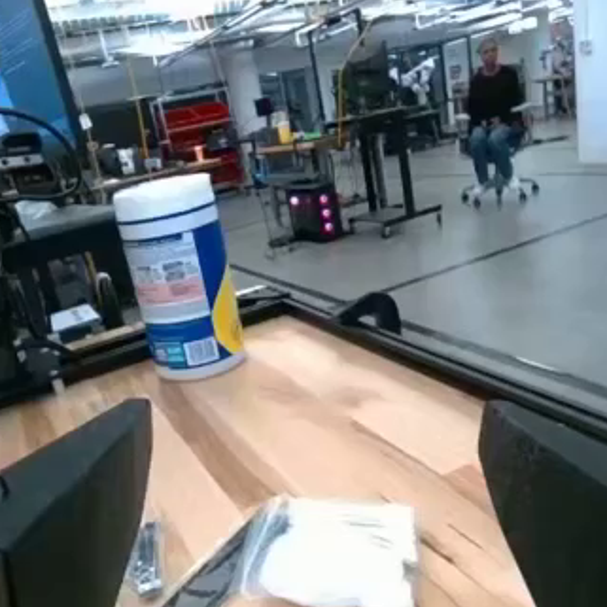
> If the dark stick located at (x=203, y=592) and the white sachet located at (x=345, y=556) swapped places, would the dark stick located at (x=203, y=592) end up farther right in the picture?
Yes
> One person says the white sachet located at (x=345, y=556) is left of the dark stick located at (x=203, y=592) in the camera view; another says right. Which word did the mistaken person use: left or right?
Left
